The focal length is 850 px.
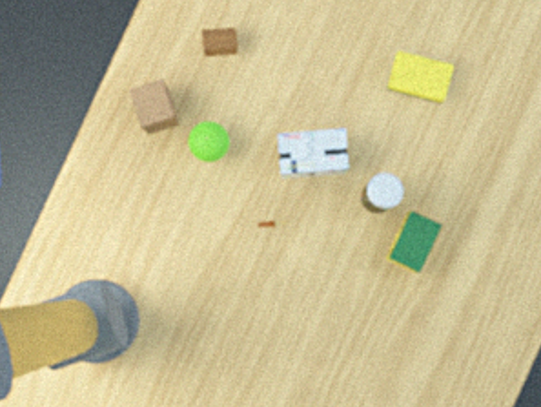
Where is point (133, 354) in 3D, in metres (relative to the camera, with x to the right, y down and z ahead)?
(-0.226, 0.250, 1.386)

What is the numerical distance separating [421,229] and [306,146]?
0.740ft

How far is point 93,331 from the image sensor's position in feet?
3.889

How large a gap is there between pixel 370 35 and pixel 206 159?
343 millimetres

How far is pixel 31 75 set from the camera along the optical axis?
204.4 centimetres

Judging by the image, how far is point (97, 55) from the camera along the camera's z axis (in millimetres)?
2044

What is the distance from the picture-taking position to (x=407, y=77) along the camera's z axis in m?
1.387

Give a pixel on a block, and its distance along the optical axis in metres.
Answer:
(219,42), 1.381 metres

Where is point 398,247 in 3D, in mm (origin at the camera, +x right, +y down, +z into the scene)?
(204, 70, 1349)

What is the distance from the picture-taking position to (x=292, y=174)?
1.349m

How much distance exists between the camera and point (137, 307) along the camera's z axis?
1.384 m

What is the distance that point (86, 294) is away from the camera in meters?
1.228

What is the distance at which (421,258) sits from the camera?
4.419 ft

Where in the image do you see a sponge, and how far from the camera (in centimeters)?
[419,77], 138.6 centimeters

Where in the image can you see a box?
[312, 154]
